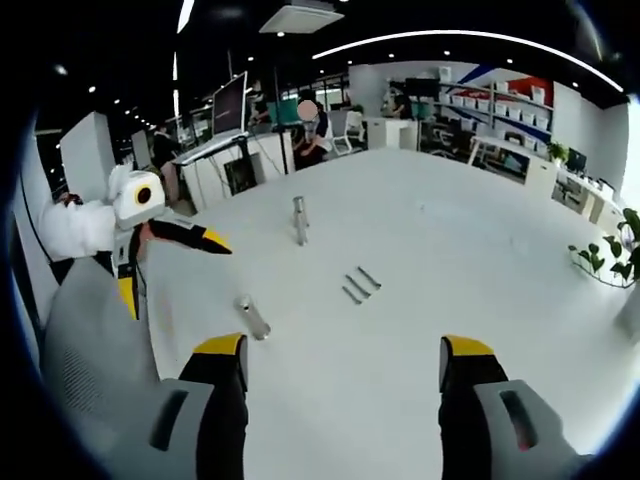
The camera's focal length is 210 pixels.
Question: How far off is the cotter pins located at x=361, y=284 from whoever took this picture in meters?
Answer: 0.292

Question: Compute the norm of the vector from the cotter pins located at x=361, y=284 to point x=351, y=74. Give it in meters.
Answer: 6.090

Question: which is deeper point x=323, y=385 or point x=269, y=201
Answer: point x=269, y=201

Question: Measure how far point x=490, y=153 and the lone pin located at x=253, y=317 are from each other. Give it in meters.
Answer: 4.728

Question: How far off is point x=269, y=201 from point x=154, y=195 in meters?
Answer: 0.357

